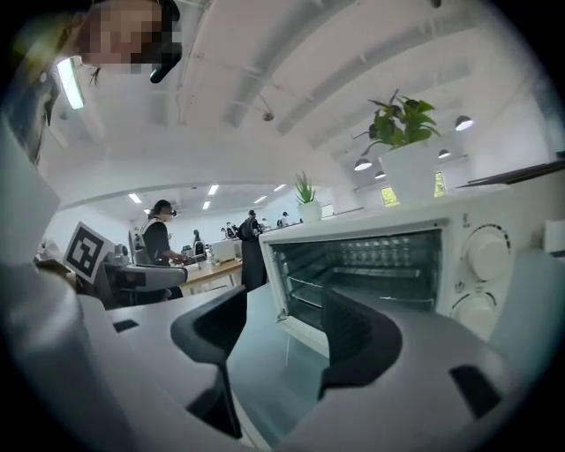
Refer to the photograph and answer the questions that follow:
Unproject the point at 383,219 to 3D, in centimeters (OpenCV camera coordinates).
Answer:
(10.5, -0.5, 12.2)

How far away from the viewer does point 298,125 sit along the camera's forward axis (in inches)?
122.77

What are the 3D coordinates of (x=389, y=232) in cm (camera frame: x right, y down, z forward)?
(11.6, 1.0, 12.3)

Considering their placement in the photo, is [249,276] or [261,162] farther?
[261,162]

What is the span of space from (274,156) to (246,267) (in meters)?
3.125

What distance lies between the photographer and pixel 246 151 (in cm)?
280.9

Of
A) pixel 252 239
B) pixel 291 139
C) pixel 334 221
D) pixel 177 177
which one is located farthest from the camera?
pixel 291 139

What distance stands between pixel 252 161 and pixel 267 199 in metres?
2.414

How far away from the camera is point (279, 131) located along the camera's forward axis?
10.614 feet

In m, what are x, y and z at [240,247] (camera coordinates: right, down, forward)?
(-0.565, 0.313, 1.698)

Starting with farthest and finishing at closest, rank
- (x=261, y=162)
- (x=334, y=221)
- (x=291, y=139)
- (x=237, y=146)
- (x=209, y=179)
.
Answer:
(x=291, y=139) → (x=261, y=162) → (x=237, y=146) → (x=209, y=179) → (x=334, y=221)

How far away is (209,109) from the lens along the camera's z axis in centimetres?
189.1

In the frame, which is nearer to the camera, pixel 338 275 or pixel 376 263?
pixel 376 263

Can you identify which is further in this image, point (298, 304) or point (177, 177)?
point (177, 177)

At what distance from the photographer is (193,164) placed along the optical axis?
2.093 meters

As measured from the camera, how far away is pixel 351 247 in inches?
16.01

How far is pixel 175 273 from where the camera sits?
16.3 cm

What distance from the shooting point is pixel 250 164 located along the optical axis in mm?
2858

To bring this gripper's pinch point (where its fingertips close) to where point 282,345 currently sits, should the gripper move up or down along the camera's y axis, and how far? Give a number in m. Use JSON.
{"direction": "down", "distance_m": 0.235}

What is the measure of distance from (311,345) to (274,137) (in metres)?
4.097

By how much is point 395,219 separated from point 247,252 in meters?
1.013

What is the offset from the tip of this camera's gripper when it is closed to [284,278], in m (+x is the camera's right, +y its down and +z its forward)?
(0.010, 0.091, 0.231)

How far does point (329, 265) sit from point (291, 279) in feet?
0.572

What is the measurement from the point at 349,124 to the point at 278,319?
4.406 metres

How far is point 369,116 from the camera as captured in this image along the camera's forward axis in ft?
8.584

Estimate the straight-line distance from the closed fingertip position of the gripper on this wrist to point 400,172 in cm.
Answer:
19.3

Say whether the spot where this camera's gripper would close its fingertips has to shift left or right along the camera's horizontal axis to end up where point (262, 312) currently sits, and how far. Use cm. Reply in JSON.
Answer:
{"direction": "left", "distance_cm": 6.6}
